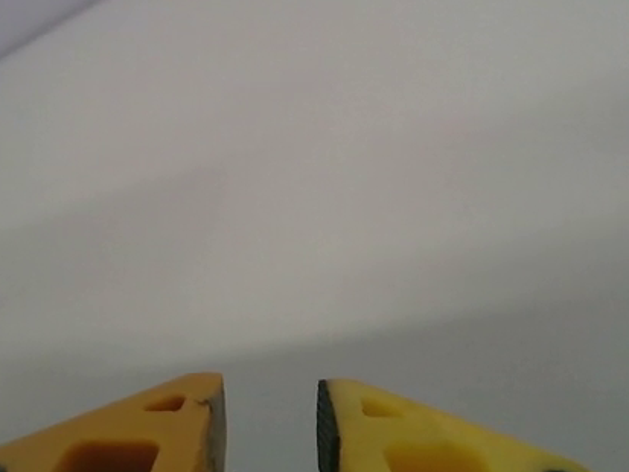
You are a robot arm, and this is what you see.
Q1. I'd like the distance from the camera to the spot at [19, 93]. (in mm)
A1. 518 mm

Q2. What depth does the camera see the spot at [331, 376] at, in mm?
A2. 209 mm

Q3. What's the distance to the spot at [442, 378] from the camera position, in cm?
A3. 18.5 cm

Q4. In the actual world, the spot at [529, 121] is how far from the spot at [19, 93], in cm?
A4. 47.0 cm

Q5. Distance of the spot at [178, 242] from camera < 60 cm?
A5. yes

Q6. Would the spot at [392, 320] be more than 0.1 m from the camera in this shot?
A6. yes

